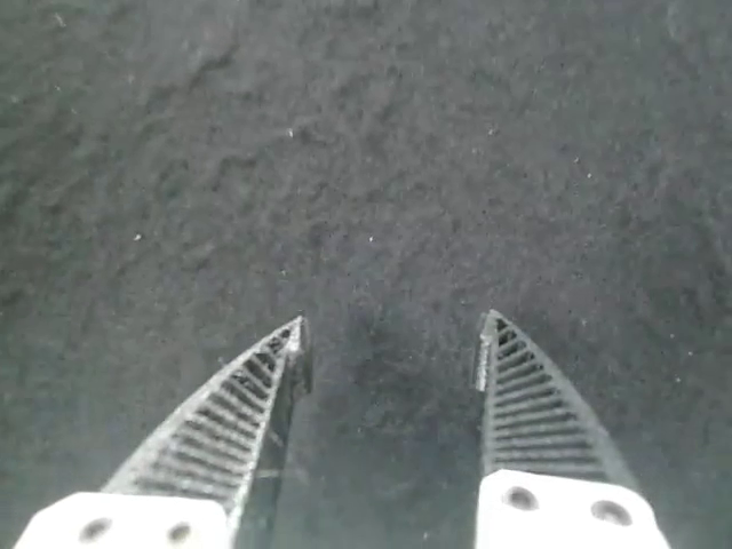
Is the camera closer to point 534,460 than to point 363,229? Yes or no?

Yes

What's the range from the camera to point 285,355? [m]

About 0.113 meters

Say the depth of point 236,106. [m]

About 0.150 meters

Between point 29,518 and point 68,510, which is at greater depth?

Point 29,518

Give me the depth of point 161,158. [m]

About 0.147 meters

